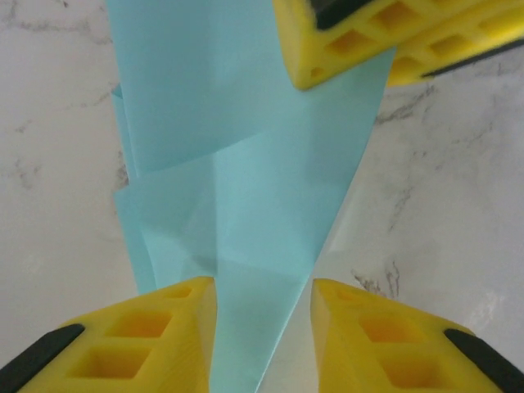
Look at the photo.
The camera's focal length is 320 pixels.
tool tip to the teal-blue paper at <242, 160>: 48 millimetres
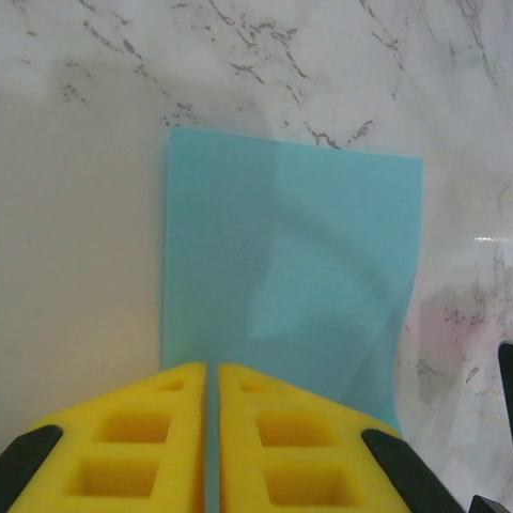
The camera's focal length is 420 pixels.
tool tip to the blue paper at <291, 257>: 38 millimetres
